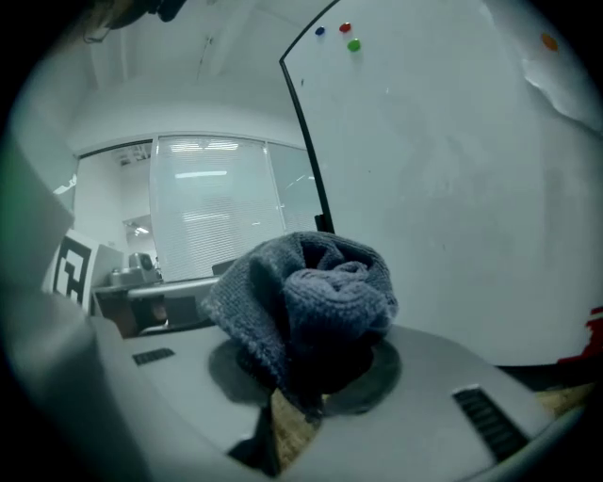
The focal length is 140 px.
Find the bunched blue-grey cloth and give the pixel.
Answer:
[311,292]

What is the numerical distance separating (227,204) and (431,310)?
1.650m

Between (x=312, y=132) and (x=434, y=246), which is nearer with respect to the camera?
(x=434, y=246)

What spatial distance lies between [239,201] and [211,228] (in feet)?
1.364

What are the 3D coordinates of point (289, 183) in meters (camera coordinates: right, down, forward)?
(-0.235, -0.791, 1.868)

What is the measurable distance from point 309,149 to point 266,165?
163.3cm

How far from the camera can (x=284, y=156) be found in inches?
72.04

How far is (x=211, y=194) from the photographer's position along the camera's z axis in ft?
4.109

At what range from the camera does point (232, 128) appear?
134.3 centimetres

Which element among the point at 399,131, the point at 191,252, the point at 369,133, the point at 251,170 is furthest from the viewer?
the point at 251,170

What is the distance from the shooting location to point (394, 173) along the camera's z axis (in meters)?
0.187

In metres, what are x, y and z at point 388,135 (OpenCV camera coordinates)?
(0.128, -0.166, 0.174)

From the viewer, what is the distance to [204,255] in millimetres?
1188

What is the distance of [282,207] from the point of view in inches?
69.77

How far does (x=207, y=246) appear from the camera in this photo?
1.213 metres

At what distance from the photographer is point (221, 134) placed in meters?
1.265

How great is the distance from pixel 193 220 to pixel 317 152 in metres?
1.391

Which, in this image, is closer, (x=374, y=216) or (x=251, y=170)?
(x=374, y=216)
